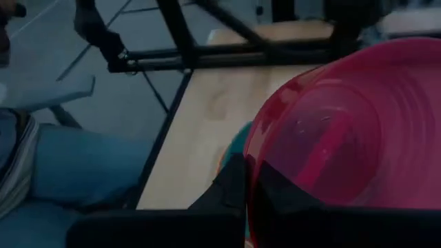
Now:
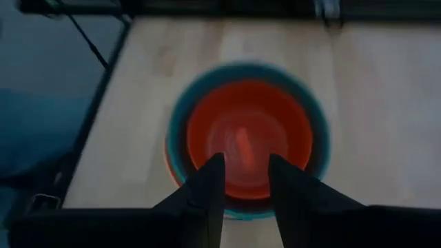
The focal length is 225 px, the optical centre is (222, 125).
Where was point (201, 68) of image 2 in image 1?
[250, 110]
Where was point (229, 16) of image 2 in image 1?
[276, 63]
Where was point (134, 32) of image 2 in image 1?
[192, 81]
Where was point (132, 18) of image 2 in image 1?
[192, 71]
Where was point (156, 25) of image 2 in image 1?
[211, 75]
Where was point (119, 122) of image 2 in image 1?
[177, 159]
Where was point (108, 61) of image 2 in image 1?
[169, 107]
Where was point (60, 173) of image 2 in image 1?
[128, 200]
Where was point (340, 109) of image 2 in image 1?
hidden
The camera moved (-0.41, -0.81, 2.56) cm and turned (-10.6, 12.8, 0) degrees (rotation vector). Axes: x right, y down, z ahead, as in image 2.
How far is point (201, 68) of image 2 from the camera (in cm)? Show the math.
Same point in image 1: (250, 110)
Lens distortion: small
With the camera's turn undone = (250, 110) rotated by (10.6, -12.8, 0) degrees = (199, 67)
Shift in x = 199 - 201 = -2 px, too small to triangulate
Depth by eye ≈ 43.3 cm
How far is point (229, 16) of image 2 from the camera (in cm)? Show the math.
Same point in image 1: (276, 63)
Lens distortion: small
With the camera's turn undone = (276, 63) rotated by (10.6, -12.8, 0) degrees = (227, 18)
Shift in x = 227 - 229 = -2 px, too small to triangulate
Depth by eye ≈ 49.3 cm
